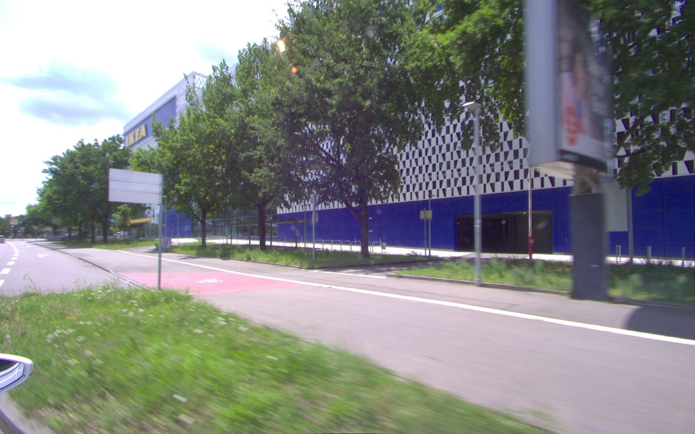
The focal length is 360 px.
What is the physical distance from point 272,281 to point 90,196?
4774cm

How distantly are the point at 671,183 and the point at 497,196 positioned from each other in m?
10.2

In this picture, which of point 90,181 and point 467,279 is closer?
point 467,279

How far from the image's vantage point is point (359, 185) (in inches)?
773

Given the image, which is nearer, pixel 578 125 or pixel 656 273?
pixel 578 125

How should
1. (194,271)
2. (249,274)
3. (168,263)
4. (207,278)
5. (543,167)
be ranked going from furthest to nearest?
(168,263) > (194,271) > (249,274) > (207,278) > (543,167)

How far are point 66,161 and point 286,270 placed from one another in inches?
1884

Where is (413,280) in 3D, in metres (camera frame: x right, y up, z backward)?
(1.93, -1.63, -10.50)

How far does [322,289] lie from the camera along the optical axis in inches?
368

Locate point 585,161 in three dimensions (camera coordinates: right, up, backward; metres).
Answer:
(4.29, 1.08, -6.42)

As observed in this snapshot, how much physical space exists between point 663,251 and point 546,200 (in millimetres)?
7105

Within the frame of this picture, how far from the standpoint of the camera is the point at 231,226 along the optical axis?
43440mm

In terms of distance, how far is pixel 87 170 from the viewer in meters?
47.3

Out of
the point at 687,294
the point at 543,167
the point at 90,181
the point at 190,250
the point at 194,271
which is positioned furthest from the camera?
the point at 90,181

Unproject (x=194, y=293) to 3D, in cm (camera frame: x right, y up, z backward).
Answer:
(-410, -180, -947)

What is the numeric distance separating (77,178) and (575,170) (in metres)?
55.6

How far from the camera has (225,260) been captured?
1959cm

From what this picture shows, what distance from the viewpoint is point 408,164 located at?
3415 cm

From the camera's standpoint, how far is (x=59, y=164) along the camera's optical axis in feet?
155

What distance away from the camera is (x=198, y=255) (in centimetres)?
2437

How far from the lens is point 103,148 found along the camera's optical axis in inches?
1909

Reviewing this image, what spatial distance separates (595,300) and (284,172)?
51.1 feet

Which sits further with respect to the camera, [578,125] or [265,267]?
[265,267]
